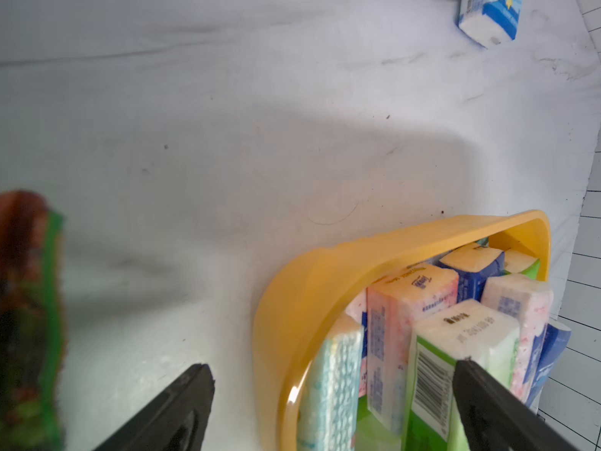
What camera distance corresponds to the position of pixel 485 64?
0.690 feet

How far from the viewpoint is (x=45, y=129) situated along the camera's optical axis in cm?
9.2

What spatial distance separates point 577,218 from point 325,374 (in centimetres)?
65.6

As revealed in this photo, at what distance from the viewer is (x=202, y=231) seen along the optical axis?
0.395 feet

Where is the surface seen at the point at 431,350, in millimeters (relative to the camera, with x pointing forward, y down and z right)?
(109, 52, 58)

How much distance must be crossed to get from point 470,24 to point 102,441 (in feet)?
1.02

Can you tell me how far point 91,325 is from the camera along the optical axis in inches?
4.16

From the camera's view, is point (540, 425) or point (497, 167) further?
point (497, 167)

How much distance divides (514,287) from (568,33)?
1.271 feet

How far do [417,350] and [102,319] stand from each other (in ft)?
0.43

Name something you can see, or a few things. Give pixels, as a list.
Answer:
- green-and-orange snack bag [2, 314]

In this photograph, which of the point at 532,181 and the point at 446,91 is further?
the point at 532,181

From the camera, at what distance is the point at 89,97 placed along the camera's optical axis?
9.6 cm

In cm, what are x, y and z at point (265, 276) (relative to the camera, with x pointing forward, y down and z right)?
(13.9, 2.5, -1.7)

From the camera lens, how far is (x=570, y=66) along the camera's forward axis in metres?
0.32

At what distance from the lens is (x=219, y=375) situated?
135 mm

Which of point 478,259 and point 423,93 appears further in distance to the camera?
point 423,93

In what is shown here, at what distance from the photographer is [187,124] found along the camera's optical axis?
111 mm
